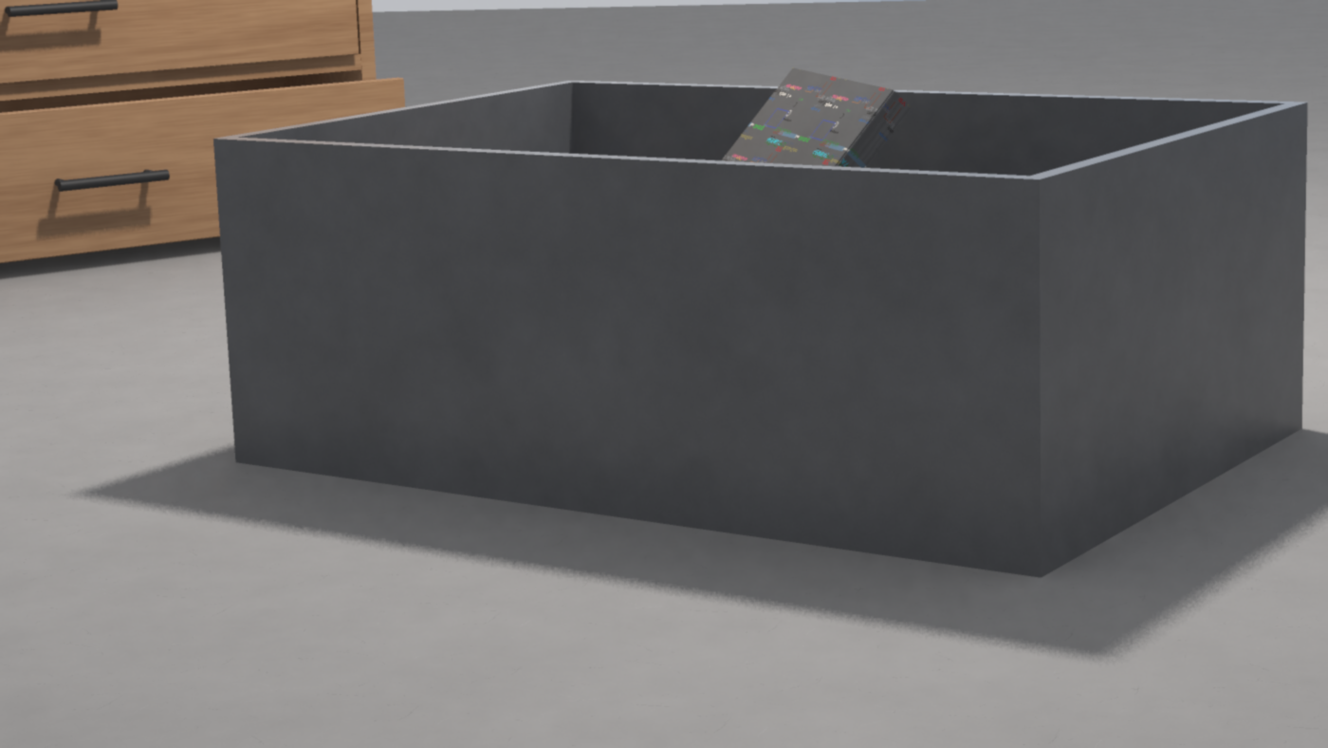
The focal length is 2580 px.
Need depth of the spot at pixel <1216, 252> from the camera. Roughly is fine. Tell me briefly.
The spot at pixel <1216, 252> sits 1.6 meters from the camera.
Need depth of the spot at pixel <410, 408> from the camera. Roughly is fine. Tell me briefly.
The spot at pixel <410, 408> sits 1.7 meters from the camera.
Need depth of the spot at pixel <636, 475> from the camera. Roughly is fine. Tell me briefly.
The spot at pixel <636, 475> sits 1.6 meters from the camera.
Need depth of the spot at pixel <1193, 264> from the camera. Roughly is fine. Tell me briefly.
The spot at pixel <1193, 264> sits 1.6 meters from the camera.
